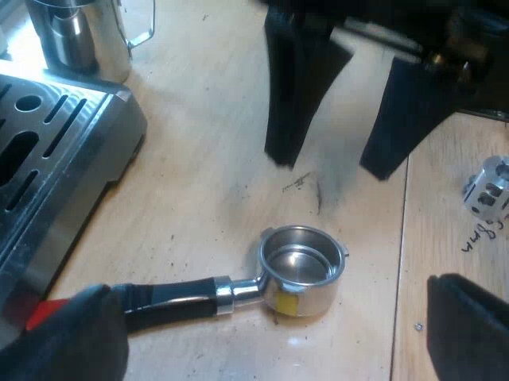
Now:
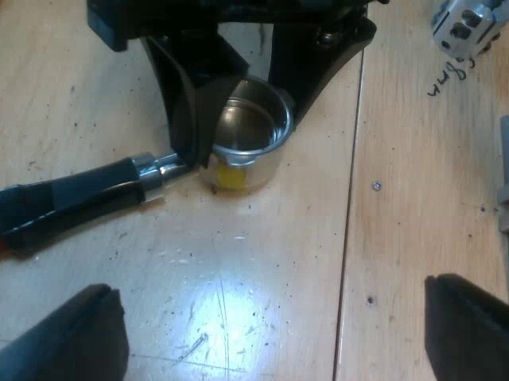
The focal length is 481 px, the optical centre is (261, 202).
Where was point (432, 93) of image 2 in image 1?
[465, 249]
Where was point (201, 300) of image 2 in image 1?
out of view
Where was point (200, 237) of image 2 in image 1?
[263, 362]
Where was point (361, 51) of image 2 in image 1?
[402, 214]
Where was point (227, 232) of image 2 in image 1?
[287, 359]
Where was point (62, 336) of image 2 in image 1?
on the gripper
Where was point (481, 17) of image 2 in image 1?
[502, 188]
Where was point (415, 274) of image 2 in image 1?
out of view
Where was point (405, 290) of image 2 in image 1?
out of view
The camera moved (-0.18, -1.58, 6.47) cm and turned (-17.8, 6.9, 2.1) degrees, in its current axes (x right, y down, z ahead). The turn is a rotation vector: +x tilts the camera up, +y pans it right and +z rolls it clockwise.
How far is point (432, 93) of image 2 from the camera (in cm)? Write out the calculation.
In image 1: (465, 249)
Lens distortion: small
With the camera's turn undone = (465, 249) rotated by (17.8, -6.9, -2.1) degrees = (401, 92)
Parallax in x = 401 − 432 = -31 px
Pixels from centre = 401 − 261 = 140 px
Depth = (focal length × move right − pixels from centre × move ahead) ÷ parallax = (481 × (-0.18) − 140 × 6.47) ÷ (-31) = (-86.58 − 905.8) ÷ (-31) = -992.38 ÷ (-31) = 32.0 cm
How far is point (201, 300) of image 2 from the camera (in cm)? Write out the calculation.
In image 1: out of view, so can't triangulate
Depth ≈ 25.7 cm
